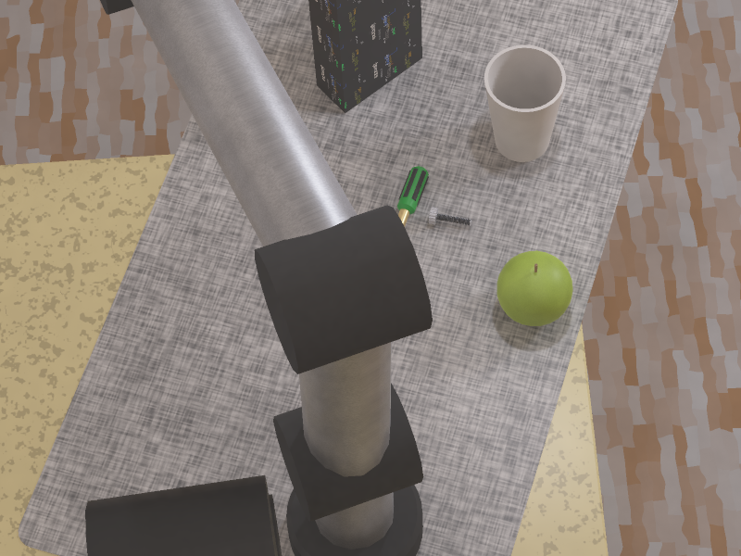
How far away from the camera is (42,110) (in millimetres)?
2700

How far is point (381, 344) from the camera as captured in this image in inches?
53.84

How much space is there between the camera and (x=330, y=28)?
1856mm

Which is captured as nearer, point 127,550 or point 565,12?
point 127,550

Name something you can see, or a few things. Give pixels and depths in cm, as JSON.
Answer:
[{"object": "bolt", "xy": [445, 218], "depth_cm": 188.3}]

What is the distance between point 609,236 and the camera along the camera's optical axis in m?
2.585

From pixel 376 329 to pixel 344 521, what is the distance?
0.353m

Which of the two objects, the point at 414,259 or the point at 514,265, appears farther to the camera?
the point at 514,265

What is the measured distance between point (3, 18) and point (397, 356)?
1123 mm

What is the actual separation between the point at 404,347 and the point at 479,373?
0.217 ft

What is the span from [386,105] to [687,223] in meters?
0.734

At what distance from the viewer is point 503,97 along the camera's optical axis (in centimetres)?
190.8

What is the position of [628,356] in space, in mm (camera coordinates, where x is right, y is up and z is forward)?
(290, -88, 2507)

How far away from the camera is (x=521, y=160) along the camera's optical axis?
1917mm

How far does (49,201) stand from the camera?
6.289 ft

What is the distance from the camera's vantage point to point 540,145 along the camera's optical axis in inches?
74.83

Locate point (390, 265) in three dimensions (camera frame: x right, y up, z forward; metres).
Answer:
(0.012, 0.007, 1.336)

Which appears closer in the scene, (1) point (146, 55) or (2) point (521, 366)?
(2) point (521, 366)
